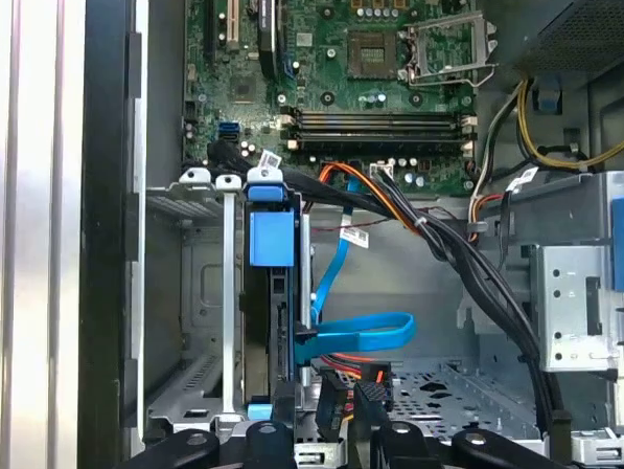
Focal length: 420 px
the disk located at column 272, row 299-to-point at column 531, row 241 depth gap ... 66 millimeters.
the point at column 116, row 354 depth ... 179 millimeters.
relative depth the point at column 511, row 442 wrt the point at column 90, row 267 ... -73 millimeters.
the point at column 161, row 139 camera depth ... 275 millimeters.
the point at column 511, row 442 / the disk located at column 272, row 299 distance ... 124 millimeters.
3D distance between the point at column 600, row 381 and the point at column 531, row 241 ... 93 millimeters.
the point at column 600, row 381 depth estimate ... 211 millimeters.
